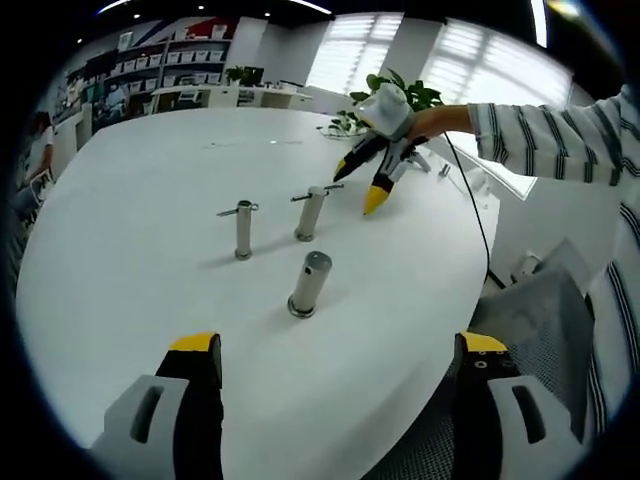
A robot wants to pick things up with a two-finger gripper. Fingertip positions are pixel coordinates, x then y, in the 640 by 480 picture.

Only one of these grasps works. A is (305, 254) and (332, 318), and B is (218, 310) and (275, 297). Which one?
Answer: A

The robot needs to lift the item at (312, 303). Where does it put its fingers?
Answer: [[285, 276], [333, 294]]

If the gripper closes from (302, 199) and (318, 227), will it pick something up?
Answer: Yes

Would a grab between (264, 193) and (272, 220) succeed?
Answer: No

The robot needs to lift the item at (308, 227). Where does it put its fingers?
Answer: [[285, 203], [330, 228]]

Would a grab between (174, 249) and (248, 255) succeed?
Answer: No

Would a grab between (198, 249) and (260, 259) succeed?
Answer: No

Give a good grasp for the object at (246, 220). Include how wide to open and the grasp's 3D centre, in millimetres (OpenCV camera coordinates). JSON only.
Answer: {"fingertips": [[211, 236], [264, 226]], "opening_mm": 54, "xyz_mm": [-90, -12, 187]}

